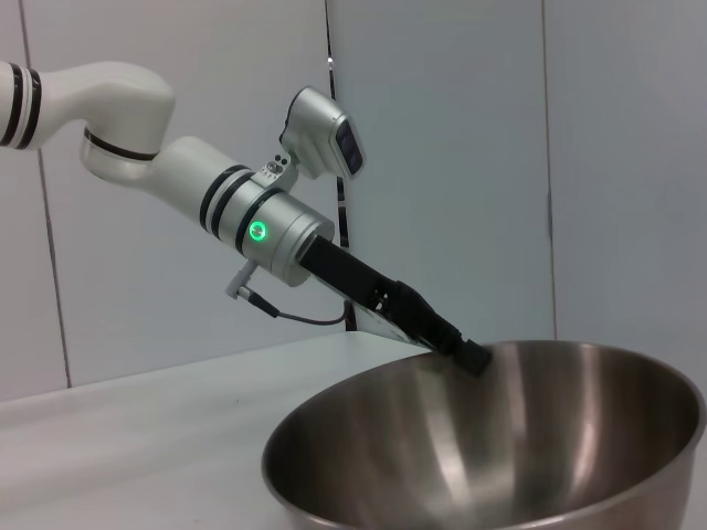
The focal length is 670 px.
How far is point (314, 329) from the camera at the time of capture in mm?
1020

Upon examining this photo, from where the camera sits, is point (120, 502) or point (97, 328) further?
point (97, 328)

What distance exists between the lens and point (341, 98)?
1.002m

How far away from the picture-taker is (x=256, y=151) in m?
0.948

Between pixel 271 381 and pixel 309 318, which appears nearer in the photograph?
pixel 271 381

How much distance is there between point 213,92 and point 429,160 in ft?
1.011

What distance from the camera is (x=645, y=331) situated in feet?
2.035

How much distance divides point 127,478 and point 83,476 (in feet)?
0.135

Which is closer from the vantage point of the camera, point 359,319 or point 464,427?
point 464,427

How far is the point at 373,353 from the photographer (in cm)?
90.5

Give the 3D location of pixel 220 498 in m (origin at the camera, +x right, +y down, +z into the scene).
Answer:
(-0.105, 0.173, 0.503)

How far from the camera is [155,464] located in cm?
57.3

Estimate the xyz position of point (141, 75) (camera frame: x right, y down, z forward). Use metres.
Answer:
(-0.164, -0.143, 0.506)

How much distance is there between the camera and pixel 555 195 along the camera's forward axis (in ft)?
2.244

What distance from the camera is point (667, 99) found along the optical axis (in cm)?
56.7

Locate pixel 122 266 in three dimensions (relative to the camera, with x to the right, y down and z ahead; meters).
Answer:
(-0.304, 0.000, 0.855)

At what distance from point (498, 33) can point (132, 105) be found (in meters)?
0.407

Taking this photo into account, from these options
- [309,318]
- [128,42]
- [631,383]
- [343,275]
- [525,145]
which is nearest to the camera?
[631,383]

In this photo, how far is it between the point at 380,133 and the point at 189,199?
1.516 ft

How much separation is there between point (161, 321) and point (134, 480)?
368mm

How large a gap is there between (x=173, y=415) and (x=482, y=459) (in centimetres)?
37.5

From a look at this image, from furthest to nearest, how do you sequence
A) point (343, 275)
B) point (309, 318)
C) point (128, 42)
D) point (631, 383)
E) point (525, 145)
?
point (309, 318) → point (128, 42) → point (525, 145) → point (343, 275) → point (631, 383)

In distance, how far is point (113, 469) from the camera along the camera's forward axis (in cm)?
56.7
